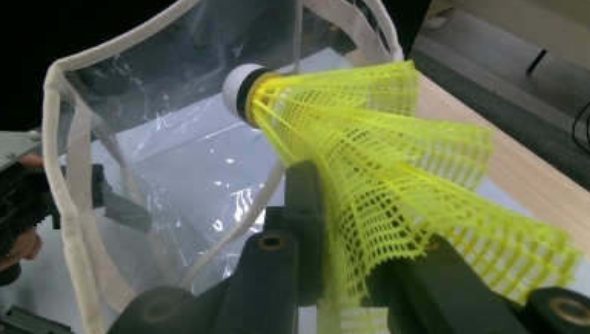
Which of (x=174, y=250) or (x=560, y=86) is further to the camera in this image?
(x=560, y=86)

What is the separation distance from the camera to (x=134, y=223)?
0.279 meters

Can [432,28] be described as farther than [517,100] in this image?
Yes

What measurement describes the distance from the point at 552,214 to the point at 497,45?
1.683 m

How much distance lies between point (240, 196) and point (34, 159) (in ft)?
0.610

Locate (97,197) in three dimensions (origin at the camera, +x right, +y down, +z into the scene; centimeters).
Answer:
(-16.3, 2.5, 27.6)

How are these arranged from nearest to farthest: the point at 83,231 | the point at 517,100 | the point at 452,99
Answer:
the point at 83,231, the point at 452,99, the point at 517,100

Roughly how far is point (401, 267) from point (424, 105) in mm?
463

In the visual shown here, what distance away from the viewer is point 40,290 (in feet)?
1.026

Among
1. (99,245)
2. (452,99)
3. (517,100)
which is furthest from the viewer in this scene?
(517,100)

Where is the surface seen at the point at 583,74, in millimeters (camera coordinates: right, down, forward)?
(1347, -431, 1537)

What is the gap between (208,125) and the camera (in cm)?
44.1

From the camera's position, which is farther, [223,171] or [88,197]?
[223,171]

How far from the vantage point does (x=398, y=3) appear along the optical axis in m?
1.150

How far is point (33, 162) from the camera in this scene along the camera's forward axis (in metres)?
0.254

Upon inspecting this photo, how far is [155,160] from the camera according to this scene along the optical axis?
1.329 ft

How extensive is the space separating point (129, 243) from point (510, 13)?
154.6cm

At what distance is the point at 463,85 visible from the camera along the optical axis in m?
1.543

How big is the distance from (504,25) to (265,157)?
55.22 inches

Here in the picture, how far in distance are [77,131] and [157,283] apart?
0.518 feet

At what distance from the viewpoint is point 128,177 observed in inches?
15.29

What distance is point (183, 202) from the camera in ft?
1.205

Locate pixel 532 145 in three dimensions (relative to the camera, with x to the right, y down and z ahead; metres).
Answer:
(0.943, -0.086, 1.308)
